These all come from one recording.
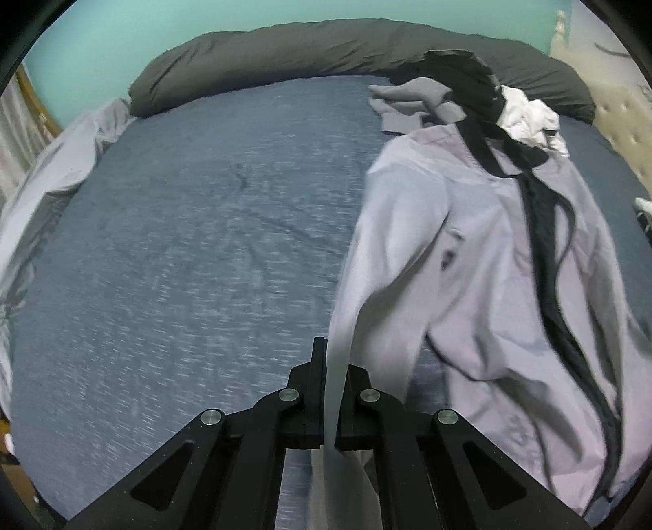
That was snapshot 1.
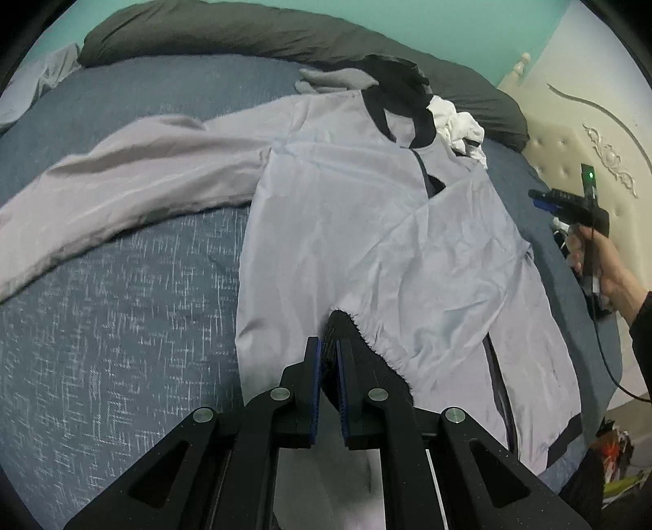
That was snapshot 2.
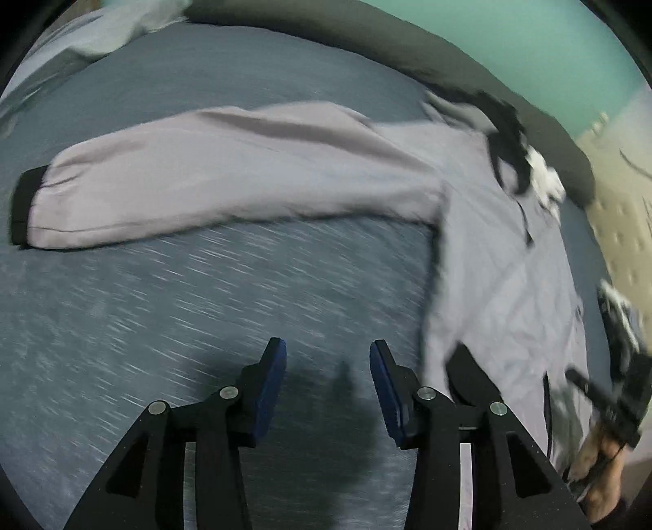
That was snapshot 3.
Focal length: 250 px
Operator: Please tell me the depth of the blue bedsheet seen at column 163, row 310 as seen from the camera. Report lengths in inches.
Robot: The camera is 5.7 inches from the blue bedsheet seen at column 163, row 310.
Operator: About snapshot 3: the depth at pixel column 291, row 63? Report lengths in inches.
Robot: I'd say 14.3 inches.
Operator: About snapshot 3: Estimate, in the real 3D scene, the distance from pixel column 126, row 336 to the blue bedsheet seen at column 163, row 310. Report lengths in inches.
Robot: About 1.3 inches.
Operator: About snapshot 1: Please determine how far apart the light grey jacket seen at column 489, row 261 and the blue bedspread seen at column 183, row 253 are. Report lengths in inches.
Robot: I get 12.9 inches.
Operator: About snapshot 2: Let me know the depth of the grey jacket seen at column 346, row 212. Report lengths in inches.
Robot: I'd say 9.5 inches.
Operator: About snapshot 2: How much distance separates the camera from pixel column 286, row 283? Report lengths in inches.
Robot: 7.3 inches from the camera.
